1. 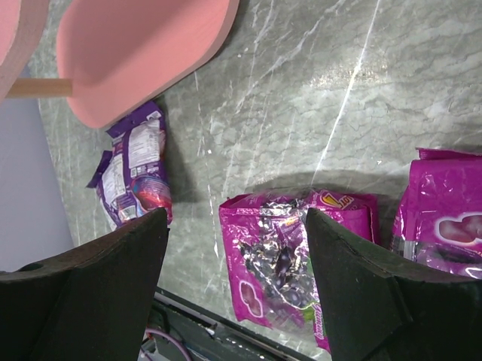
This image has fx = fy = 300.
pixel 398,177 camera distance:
0.25 m
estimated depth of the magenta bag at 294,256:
0.26 m
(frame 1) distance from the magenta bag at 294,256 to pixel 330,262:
0.16 m
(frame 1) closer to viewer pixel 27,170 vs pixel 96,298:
pixel 96,298
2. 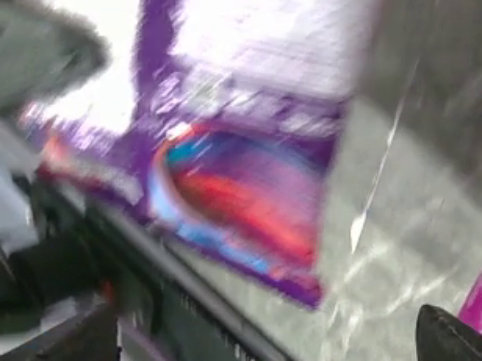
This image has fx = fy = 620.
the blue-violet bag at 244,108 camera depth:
0.20 m
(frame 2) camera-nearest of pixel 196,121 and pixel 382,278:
pixel 196,121
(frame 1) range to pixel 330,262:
0.10 m
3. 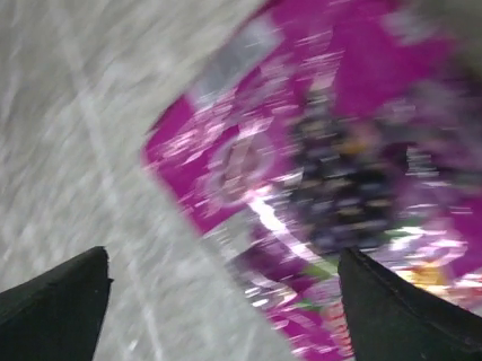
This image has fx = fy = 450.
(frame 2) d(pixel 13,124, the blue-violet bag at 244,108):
0.47 m
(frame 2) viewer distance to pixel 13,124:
0.62 m
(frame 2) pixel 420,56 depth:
0.27 m
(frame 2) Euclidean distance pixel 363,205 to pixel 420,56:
0.08 m
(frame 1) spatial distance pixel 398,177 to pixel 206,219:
0.25 m
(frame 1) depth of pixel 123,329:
0.10 m
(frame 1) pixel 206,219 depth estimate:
0.41 m
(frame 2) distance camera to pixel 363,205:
0.31 m
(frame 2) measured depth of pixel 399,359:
0.32 m
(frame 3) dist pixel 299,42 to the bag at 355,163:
0.05 m
